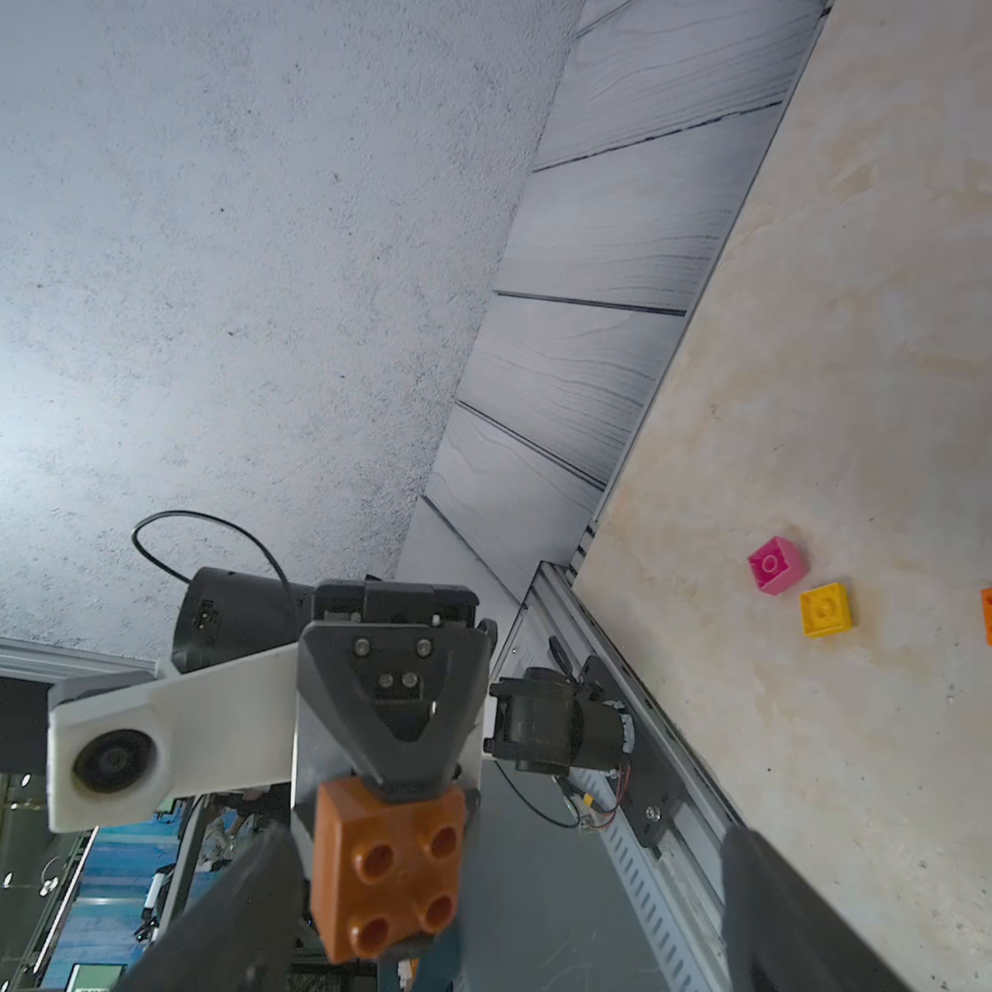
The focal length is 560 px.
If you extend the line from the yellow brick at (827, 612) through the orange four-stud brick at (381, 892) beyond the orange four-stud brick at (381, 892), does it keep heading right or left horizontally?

Left.

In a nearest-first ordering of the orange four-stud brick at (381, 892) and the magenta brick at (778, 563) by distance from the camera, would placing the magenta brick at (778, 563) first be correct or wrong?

Wrong.

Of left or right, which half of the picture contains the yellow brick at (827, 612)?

Right.

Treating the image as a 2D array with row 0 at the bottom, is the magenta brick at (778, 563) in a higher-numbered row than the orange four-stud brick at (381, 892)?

Yes.

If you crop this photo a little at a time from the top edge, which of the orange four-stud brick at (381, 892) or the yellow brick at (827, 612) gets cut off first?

The yellow brick.

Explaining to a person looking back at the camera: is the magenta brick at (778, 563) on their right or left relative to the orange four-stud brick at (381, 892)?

Left.

